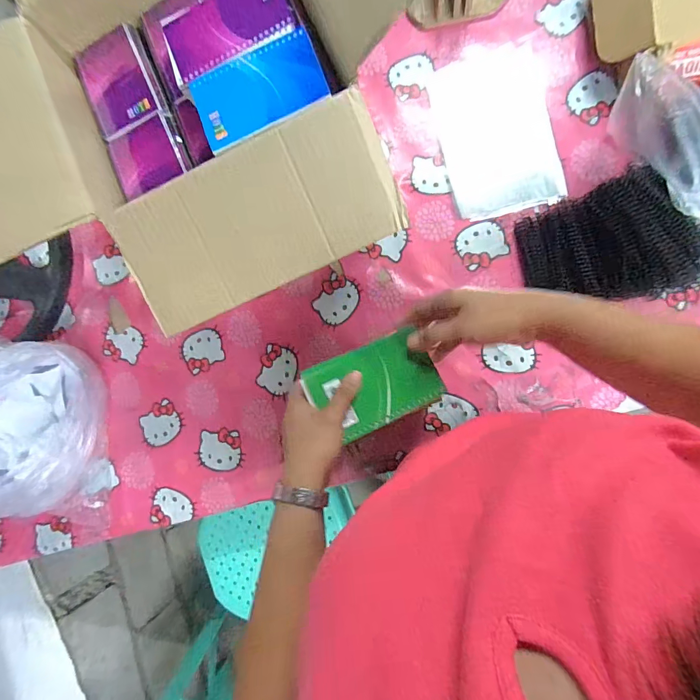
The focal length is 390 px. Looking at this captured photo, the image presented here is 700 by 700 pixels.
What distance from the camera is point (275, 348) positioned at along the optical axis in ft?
2.212

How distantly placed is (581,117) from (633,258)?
10.36 inches

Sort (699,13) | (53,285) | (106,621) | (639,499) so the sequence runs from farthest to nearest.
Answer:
1. (106,621)
2. (53,285)
3. (699,13)
4. (639,499)

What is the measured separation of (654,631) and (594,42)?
2.593 ft

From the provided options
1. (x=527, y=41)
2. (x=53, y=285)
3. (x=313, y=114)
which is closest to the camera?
(x=313, y=114)

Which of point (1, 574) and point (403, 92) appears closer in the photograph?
point (403, 92)

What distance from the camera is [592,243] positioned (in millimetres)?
552

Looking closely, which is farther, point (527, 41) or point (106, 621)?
point (106, 621)

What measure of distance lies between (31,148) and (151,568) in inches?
50.15

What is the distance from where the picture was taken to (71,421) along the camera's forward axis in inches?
24.76

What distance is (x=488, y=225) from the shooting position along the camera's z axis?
2.065 ft

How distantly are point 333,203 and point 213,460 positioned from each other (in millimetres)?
494

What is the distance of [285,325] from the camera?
67.1 centimetres

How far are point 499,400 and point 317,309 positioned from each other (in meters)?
0.331

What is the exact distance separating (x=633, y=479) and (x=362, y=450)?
1.541 ft

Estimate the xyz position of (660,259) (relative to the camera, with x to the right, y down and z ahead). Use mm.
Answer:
(411, -119, 511)

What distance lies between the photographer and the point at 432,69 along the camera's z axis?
657 millimetres

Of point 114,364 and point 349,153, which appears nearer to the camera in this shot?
point 349,153

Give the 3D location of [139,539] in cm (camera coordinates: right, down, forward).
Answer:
(-66.5, 59.9, 121.8)

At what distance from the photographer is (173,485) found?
26.95 inches

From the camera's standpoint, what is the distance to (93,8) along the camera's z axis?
49.8cm

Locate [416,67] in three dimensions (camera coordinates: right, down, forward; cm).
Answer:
(11.3, -48.3, 65.9)

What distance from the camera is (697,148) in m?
0.479
